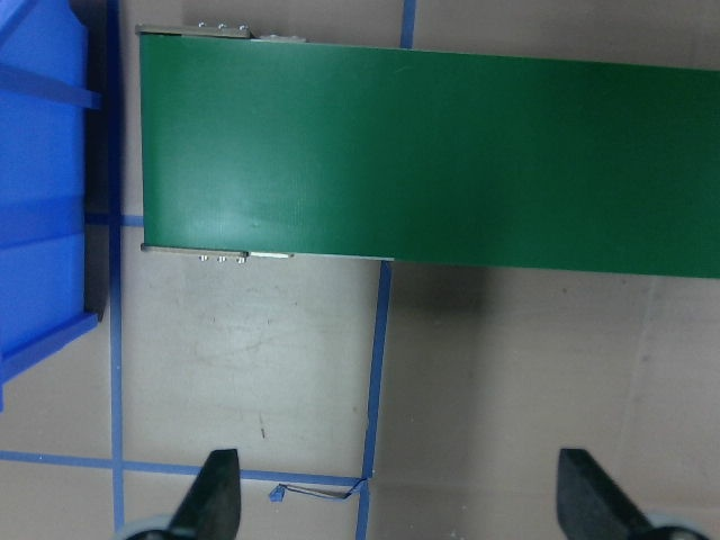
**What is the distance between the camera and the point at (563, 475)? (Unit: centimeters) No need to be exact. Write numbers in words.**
fourteen centimetres

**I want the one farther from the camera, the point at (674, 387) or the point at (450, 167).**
the point at (674, 387)

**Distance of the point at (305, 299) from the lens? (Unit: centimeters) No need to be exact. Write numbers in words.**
forty-seven centimetres

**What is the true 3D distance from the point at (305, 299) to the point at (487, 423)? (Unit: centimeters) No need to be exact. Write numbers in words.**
twenty-one centimetres

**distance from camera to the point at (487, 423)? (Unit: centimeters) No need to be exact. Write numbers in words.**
forty-nine centimetres

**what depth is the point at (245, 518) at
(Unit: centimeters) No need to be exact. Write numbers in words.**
fifty-one centimetres

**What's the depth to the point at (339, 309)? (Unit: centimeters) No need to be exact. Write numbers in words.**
forty-seven centimetres

